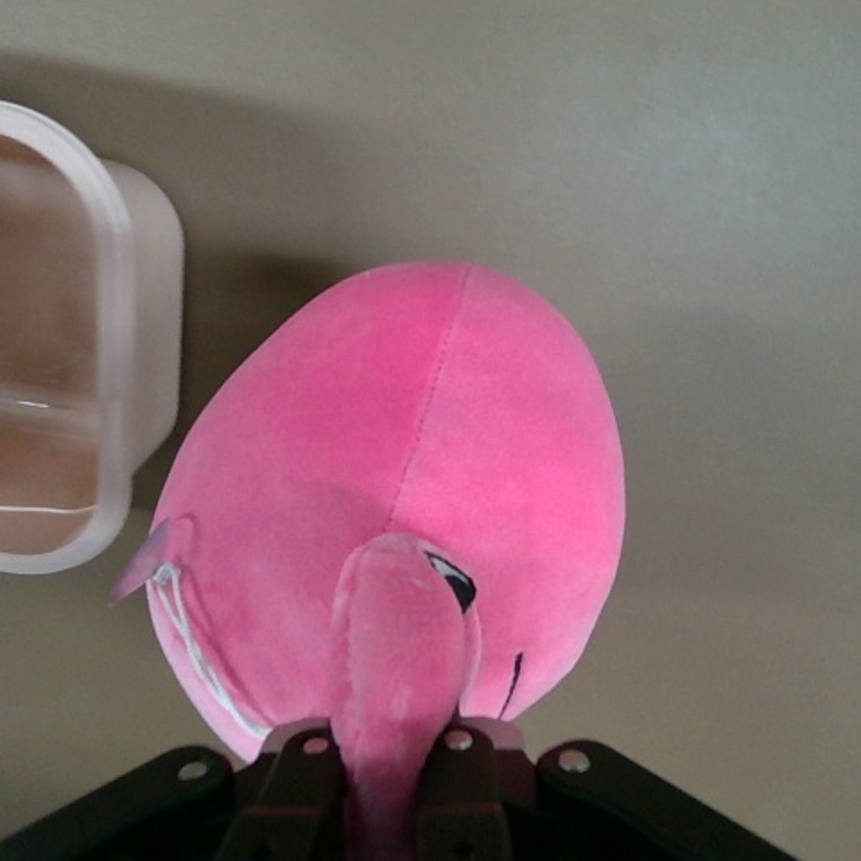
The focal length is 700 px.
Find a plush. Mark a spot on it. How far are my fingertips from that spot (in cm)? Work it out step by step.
Where the fingertips would meet: at (403, 686), depth ≈ 16.4 cm
Plush: at (379, 555), depth ≈ 14.3 cm
Ahead = object depth − fingertip depth = 14.3 − 16.4 = -2.1 cm
Right of the fingertips ≈ -0.4 cm
Down from the fingertips ≈ -3.5 cm
Total distance = √(ahead² + right² + down²) = √((-2.1)² + (-0.4)² + (-3.5)²) = 4.1 cm
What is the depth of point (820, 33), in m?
0.401
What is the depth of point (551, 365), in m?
0.189
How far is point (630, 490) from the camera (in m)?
0.498
